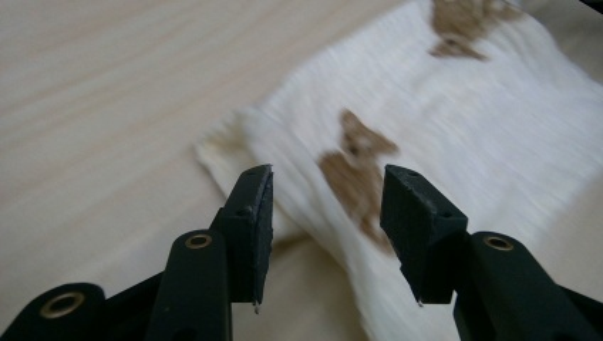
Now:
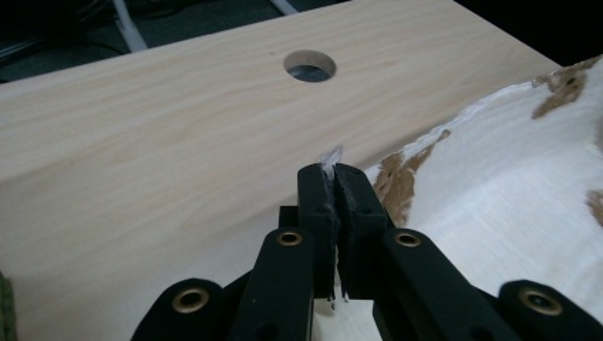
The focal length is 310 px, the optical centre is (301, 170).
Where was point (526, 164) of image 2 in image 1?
out of view
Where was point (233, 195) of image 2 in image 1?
[52, 20]
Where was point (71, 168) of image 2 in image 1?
out of view
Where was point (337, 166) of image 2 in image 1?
on the gripper
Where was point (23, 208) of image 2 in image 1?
out of view
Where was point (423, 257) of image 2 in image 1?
on the gripper
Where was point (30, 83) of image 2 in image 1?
out of view
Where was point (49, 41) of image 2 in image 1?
out of view
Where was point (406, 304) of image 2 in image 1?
on the gripper
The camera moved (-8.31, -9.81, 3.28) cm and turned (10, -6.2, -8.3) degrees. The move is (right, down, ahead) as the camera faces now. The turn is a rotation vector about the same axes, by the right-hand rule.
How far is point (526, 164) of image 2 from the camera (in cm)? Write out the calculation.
Same point in image 1: out of view, so can't triangulate
Depth by eye ≈ 23.7 cm
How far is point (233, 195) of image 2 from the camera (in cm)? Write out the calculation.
Same point in image 1: (52, 20)
Lens distortion: small
Corrected for the turn = (52, 20) rotated by (-10, 6.2, 8.3) degrees = (134, 63)
Parallax in y = 63 - 195 = -132 px
Pixels from centre = 63 - 170 = -107 px
Depth = (focal length * move down - pixels from centre * move ahead) / parallax = (310 * (-9.81) - (-107) * 3.28) / (-132) = (-3041.1 - (-350.96)) / (-132) = -2690.14 / (-132) = 20.4 cm
